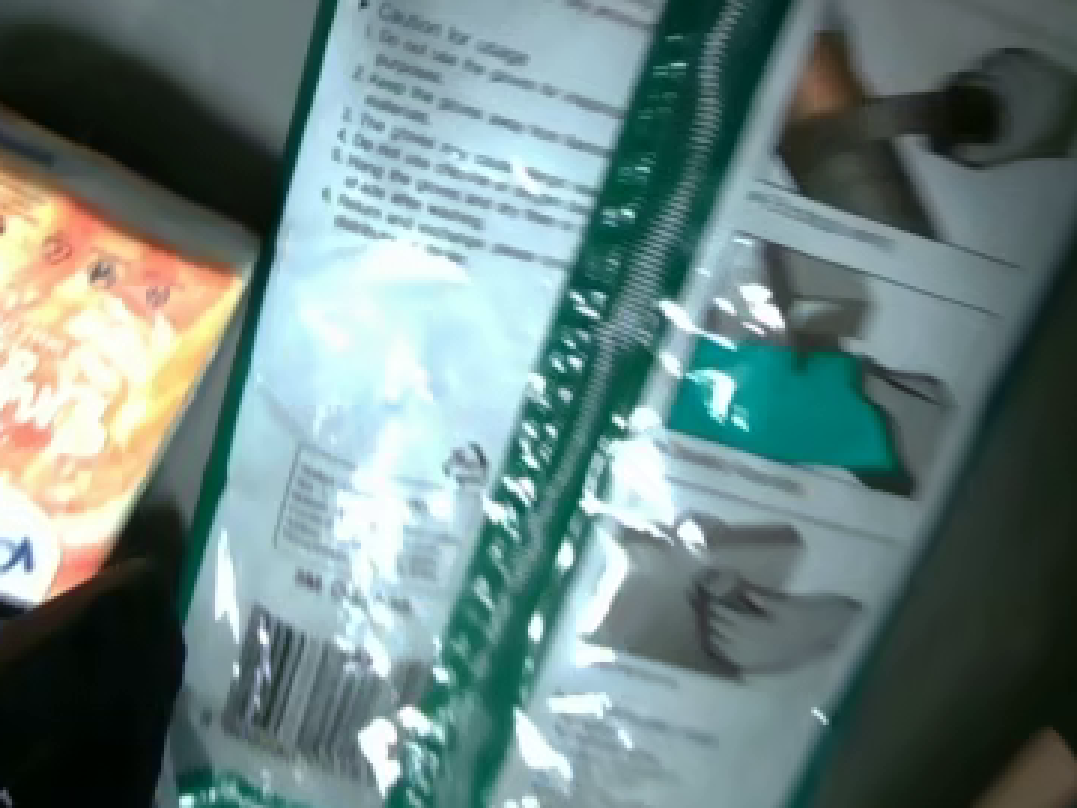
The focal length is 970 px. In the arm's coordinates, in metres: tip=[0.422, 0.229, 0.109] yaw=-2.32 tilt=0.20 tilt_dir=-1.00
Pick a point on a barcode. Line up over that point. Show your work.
Barcode: at (308, 693)
Going straight down, the gripper lands at: (603, 339)
Gap right in the image: about -0.059 m
Gap up in the image: about -0.076 m
Image right, in the arm's axes = (cos(yaw), sin(yaw)) = (cos(-2.32), sin(-2.32)) = (-0.681, -0.732)
Image up, in the arm's axes = (-sin(yaw), cos(yaw)) = (0.732, -0.681)
Move = gap right * image right + gap up * image up = -0.059 * (-0.681, -0.732) + (-0.076) * (0.732, -0.681) = (-0.015, 0.095) m
Target = tip + move = (0.422, 0.229) + (-0.015, 0.095) = (0.407, 0.324) m
Distance to move = sqrt((-0.015)^2 + 0.095^2) = 0.096 m
Already lined up (within 0.02 m)? 0.096 >= 0.02, so no
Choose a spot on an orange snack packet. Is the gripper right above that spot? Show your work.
Orange snack packet: at (37, 290)
Going straight down, the gripper lands at: (603, 339)
Gap right in the image: about -0.089 m
Gap up in the image: about 0.015 m
Image right, in the arm's axes = (cos(yaw), sin(yaw)) = (cos(-2.32), sin(-2.32)) = (-0.681, -0.732)
Image up, in the arm's axes = (-sin(yaw), cos(yaw)) = (0.732, -0.681)
Move = gap right * image right + gap up * image up = -0.089 * (-0.681, -0.732) + 0.015 * (0.732, -0.681) = (0.072, 0.055) m
Target = tip + move = (0.422, 0.229) + (0.072, 0.055) = (0.494, 0.284) m
Distance to move = sqrt(0.072^2 + 0.055^2) = 0.091 m
Lined up (within 0.02 m)? 0.091 >= 0.02, so no
